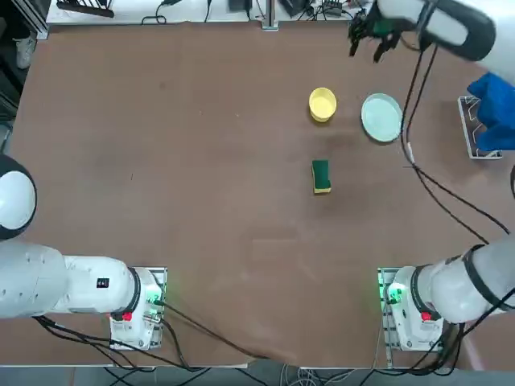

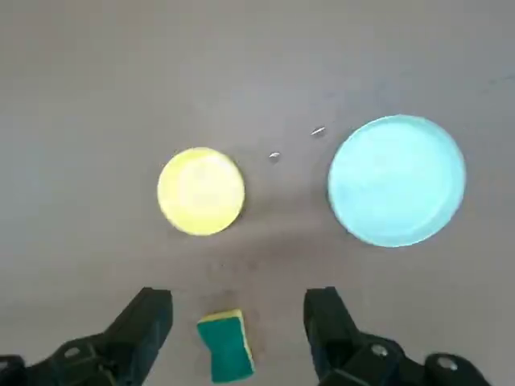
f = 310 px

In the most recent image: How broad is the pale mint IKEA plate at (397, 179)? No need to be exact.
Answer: approximately 186mm
